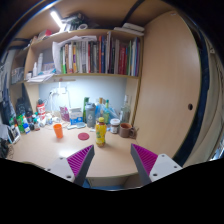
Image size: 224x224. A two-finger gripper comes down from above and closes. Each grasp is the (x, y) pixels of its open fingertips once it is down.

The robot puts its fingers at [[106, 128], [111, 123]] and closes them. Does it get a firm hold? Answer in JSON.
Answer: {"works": false, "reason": "misses"}

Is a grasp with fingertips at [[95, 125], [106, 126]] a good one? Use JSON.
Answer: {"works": false, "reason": "misses"}

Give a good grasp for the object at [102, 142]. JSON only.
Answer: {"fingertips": [[95, 122], [106, 123]]}

